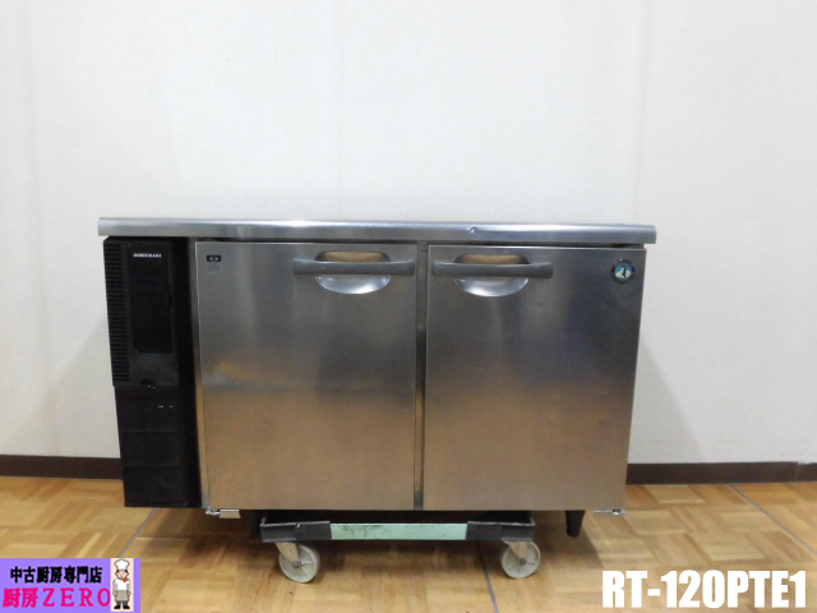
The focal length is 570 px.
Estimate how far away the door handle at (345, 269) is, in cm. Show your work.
Edges: (292, 267), (414, 269)
Actual size ≈ 26.3 cm
Size in the image = √((414 − 292)² + (269 − 267)²) = 122 px
Depth = focal length × actual size / size in the image = 570 × 26.3 / 122 = 122.9 cm
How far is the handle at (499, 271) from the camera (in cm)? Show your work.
Edges: (431, 269), (553, 271)
Actual size ≈ 26.3 cm
Size in the image = √((553 − 431)² + (271 − 269)²) = 122 px
Depth = focal length × actual size / size in the image = 570 × 26.3 / 122 = 122.9 cm
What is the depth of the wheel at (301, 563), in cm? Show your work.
Edges: (278, 563), (320, 563)
Actual size ≈ 9.9 cm
Size in the image = 320 − 278 = 42 px
Depth = focal length × actual size / size in the image = 570 × 9.9 / 42 = 134.4 cm
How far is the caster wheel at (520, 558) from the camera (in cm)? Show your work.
Edges: (499, 560), (541, 560)
Actual size ≈ 9.7 cm
Size in the image = 541 − 499 = 42 px
Depth = focal length × actual size / size in the image = 570 × 9.7 / 42 = 131.6 cm
